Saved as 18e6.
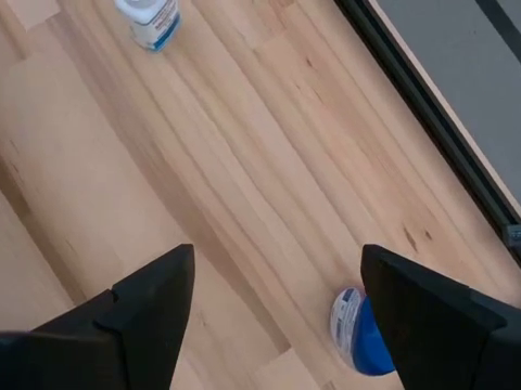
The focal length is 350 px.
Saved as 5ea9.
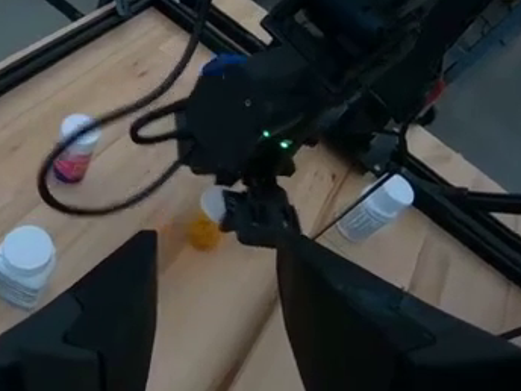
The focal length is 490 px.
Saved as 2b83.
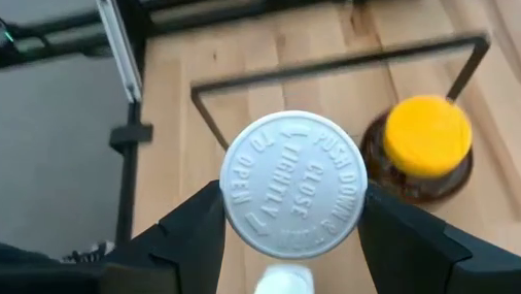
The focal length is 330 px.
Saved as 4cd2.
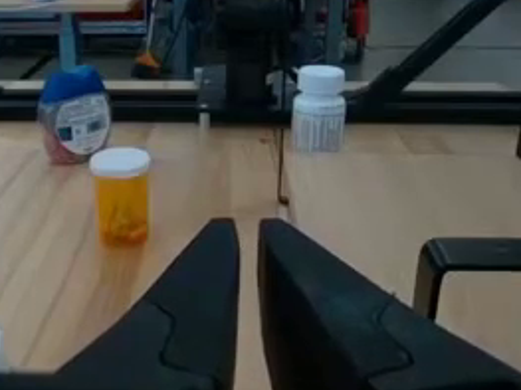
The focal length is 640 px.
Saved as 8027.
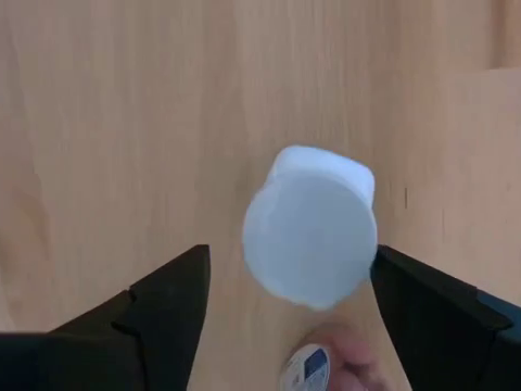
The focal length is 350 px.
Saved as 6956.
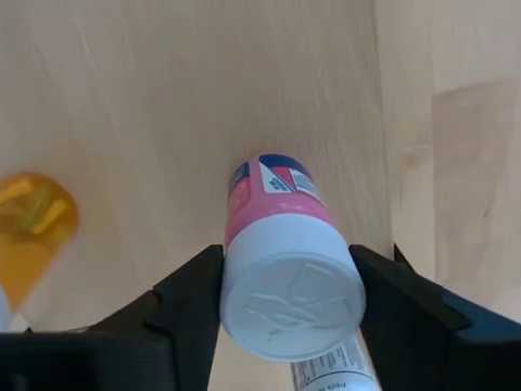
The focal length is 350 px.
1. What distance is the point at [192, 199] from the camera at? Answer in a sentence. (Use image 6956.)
Along the camera's viewing axis, the point at [192, 199] is 16.3 cm out.
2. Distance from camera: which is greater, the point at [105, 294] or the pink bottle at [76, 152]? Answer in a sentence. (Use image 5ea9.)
In terms of distance to the camera, between the point at [105, 294] and the pink bottle at [76, 152] the larger belongs to the pink bottle at [76, 152].
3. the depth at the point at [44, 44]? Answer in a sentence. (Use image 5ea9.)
The camera is separated from the point at [44, 44] by 57.9 cm.
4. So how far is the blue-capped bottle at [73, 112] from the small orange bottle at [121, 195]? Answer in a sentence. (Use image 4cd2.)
The real-world distance between the blue-capped bottle at [73, 112] and the small orange bottle at [121, 195] is approximately 18.1 cm.
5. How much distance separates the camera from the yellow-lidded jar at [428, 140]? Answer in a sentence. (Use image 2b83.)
Measured from the camera, the yellow-lidded jar at [428, 140] is 19.3 cm away.
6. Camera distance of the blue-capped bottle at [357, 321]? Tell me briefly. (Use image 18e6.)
The depth of the blue-capped bottle at [357, 321] is 29.3 cm.
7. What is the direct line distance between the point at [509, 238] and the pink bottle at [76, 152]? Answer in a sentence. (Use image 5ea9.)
The distance separating the point at [509, 238] and the pink bottle at [76, 152] is roughly 65.1 cm.
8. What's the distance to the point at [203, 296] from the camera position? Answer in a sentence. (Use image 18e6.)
Seen from the camera, the point at [203, 296] lies at a depth of 35.2 cm.
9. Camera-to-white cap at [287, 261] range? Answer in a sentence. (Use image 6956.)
The estimated depth of the white cap at [287, 261] from the camera is 8.2 cm.
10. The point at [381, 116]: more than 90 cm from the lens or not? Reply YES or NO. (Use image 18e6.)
NO.
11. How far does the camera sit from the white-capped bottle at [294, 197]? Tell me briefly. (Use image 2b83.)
The depth of the white-capped bottle at [294, 197] is 9.9 cm.
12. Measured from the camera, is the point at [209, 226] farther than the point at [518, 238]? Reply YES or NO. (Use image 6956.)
NO.
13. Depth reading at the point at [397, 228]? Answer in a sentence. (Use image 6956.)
The point at [397, 228] lies at roughly 22.7 cm from the camera.
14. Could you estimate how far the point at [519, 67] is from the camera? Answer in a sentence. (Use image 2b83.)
Seen from the camera, the point at [519, 67] lies at a depth of 39.2 cm.
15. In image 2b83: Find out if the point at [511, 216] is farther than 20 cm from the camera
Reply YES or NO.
YES.
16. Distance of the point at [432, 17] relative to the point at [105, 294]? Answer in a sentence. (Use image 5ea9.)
The distance from the point at [105, 294] to the point at [432, 17] is 58.8 cm.
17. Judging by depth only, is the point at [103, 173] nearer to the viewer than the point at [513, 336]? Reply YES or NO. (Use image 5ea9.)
YES.
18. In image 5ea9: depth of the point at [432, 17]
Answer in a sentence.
The image puts the point at [432, 17] at a depth of 57.6 cm.
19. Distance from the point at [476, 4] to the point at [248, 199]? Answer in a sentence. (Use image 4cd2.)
distance from the point at [248, 199] to the point at [476, 4] is roughly 36.1 cm
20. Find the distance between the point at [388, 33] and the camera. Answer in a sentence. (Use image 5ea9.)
The range from the camera to the point at [388, 33] is 32.8 cm.
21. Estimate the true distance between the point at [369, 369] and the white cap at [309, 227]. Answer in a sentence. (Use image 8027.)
A string stretched from the point at [369, 369] to the white cap at [309, 227] would measure 14.0 cm.
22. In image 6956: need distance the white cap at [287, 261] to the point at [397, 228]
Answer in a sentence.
The vector from the white cap at [287, 261] to the point at [397, 228] has a length of 16.6 cm.
